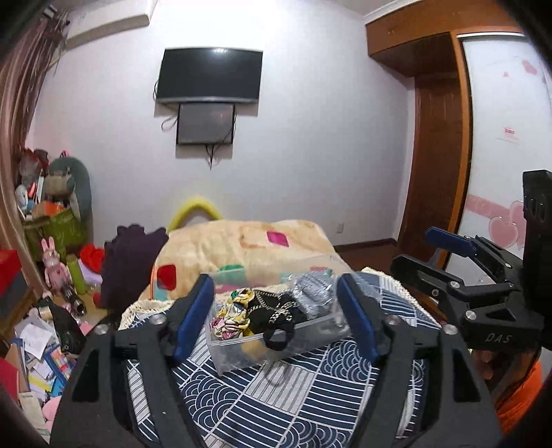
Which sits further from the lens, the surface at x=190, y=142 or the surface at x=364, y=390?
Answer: the surface at x=190, y=142
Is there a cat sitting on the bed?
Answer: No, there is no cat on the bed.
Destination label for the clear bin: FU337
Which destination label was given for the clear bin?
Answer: It was FU337.
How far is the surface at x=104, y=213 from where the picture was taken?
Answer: approx. 1.24 m
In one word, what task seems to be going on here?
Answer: Sorting
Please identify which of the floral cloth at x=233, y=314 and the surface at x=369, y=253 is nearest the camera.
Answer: the floral cloth at x=233, y=314
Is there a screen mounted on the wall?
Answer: Yes, a dark screen is mounted high on the wall.
